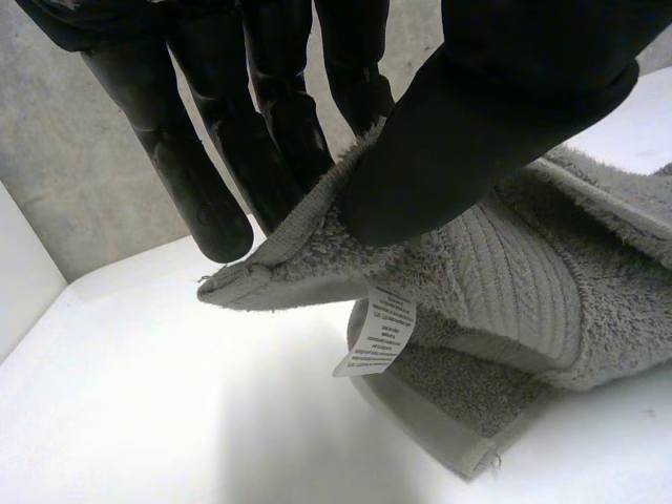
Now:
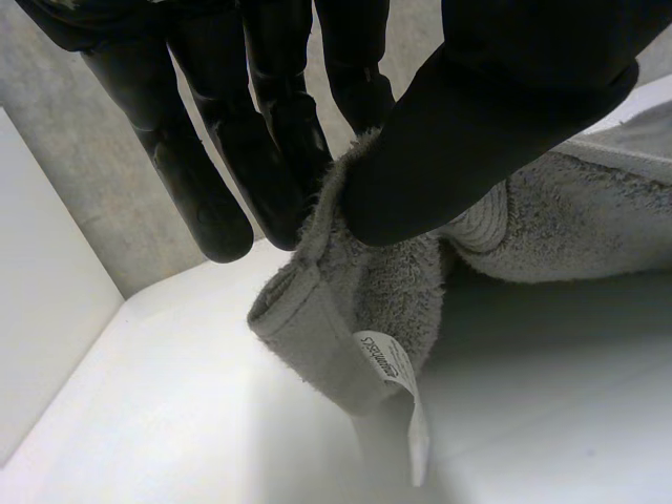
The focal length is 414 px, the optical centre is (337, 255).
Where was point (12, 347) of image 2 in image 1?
out of view
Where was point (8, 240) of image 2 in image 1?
out of view
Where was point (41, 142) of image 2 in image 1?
out of view
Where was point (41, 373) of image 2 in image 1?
out of view
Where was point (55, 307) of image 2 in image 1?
out of view
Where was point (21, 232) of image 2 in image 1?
out of view
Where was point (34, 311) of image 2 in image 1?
out of view
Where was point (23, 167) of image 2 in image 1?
out of view
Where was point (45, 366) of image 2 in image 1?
out of view
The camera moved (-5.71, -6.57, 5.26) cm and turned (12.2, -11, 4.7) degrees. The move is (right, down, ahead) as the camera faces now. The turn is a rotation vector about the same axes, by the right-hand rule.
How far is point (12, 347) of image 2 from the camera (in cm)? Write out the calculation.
Same point in image 1: out of view, so can't triangulate
Depth: about 42.7 cm
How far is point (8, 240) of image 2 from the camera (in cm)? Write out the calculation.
Same point in image 1: out of view, so can't triangulate
Depth: about 48.3 cm
